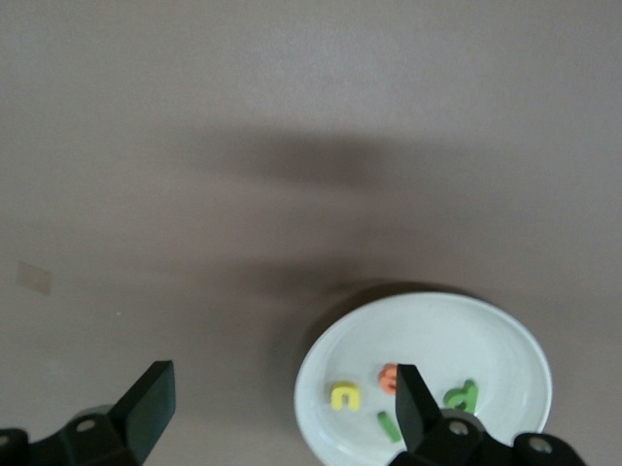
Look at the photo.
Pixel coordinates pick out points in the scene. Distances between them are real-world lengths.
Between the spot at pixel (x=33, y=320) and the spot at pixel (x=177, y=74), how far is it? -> approx 25.3 centimetres
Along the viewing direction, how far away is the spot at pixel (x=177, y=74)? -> Estimated at 25.8 centimetres.
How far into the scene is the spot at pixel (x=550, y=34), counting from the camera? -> Close to 23.3 centimetres.
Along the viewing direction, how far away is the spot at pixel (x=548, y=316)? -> That's 29.1 centimetres.
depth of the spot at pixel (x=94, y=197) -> Its depth is about 29.0 centimetres.
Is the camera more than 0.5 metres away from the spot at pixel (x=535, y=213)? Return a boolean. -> False
